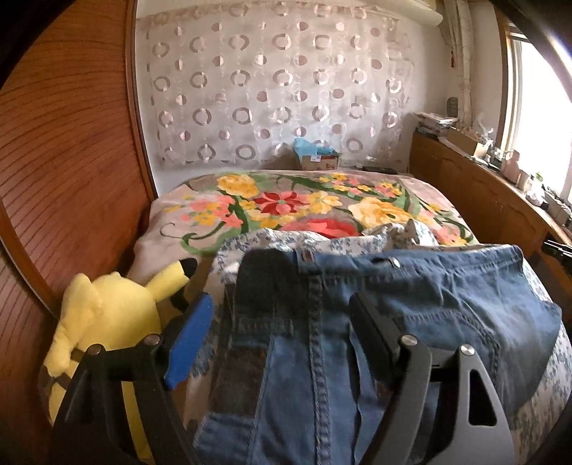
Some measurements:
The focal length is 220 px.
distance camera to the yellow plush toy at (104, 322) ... 256 mm
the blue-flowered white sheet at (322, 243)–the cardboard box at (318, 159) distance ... 1178 mm
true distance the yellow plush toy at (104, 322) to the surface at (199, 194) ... 726 mm
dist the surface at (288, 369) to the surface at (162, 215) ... 745 mm
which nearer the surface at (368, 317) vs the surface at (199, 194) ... the surface at (368, 317)
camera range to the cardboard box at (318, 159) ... 1621 mm
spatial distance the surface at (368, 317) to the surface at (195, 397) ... 174 mm
